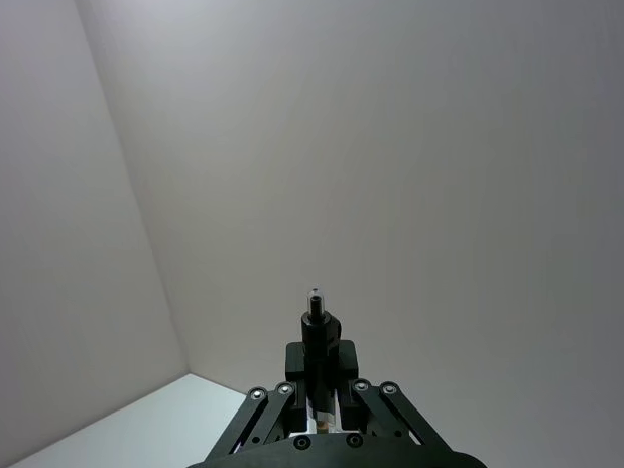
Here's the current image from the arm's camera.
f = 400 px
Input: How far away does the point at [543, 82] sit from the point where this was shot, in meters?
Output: About 0.28 meters.
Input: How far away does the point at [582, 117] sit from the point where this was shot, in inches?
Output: About 11 inches.
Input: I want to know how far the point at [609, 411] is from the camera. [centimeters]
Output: About 31 centimeters.
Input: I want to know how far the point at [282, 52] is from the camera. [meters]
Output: About 0.46 meters.
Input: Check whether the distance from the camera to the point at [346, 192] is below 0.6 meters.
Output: Yes.
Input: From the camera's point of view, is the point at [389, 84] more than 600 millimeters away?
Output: No.
